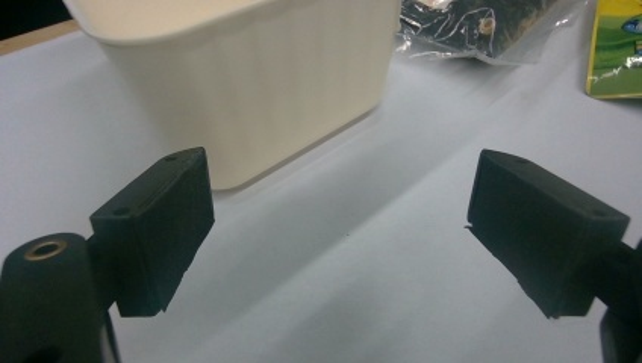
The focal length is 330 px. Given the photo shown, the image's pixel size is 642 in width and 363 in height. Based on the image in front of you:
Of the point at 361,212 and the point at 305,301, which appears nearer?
the point at 305,301

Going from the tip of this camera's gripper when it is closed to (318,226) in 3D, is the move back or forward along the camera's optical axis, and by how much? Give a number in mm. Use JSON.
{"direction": "forward", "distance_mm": 49}

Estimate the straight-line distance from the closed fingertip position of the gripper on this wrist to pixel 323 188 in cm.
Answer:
6.5

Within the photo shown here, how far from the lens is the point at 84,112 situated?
0.757 ft

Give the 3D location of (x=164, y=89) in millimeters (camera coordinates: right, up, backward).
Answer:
(-52, 31, -109)

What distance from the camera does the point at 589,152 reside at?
17.7 cm

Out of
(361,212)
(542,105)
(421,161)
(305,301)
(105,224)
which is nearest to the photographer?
(105,224)

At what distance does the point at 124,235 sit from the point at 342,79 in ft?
0.412

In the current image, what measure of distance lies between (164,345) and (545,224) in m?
0.133

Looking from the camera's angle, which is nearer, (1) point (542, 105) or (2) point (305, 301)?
(2) point (305, 301)

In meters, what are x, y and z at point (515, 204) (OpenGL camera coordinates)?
(0.048, -0.006, -0.081)

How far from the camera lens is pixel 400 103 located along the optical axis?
21.5 centimetres

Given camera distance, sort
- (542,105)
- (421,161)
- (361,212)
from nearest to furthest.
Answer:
(361,212), (421,161), (542,105)

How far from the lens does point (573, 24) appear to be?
0.266 metres

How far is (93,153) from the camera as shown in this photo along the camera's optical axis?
202 mm

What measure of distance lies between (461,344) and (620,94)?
0.621 ft

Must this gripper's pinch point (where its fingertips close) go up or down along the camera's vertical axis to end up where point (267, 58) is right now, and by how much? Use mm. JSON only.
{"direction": "up", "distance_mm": 42}

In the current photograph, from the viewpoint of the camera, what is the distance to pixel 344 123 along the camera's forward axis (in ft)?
0.630

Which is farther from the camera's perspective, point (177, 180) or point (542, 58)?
point (542, 58)

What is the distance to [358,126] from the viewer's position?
0.662 feet

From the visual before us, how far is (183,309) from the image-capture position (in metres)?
0.134

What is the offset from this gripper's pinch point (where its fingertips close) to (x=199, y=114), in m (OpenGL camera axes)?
(-0.050, 0.021, -0.015)

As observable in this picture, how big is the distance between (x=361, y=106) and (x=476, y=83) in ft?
0.300

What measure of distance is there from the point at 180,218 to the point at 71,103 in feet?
0.740

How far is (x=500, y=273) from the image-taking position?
137mm

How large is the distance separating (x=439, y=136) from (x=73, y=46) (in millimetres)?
332

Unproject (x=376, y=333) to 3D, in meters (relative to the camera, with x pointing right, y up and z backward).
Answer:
(0.021, -0.057, -0.124)
